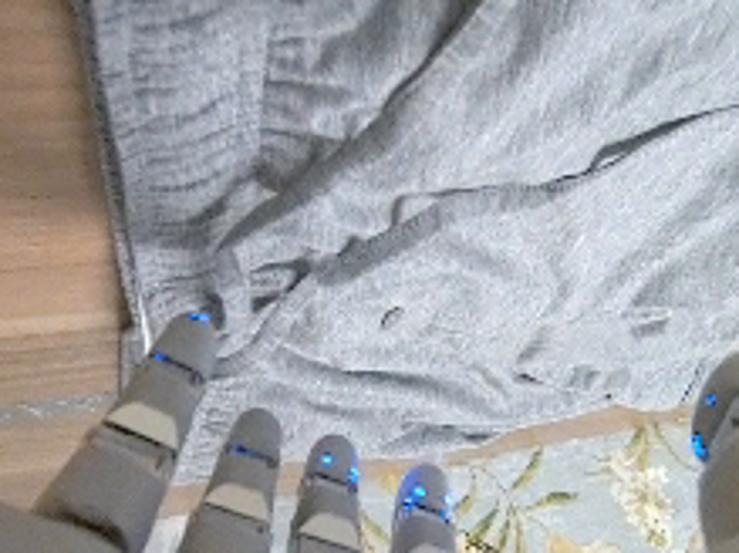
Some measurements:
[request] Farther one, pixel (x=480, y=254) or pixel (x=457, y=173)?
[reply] Pixel (x=480, y=254).
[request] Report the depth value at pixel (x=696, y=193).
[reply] About 327 mm.
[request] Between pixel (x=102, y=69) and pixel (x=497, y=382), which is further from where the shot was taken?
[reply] Pixel (x=497, y=382).
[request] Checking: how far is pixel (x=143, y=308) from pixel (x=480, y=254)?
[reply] About 130 mm.
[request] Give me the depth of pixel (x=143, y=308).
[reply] About 271 mm.
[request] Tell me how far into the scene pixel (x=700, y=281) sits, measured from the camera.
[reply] About 386 mm.
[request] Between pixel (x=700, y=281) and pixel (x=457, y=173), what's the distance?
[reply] About 215 mm.
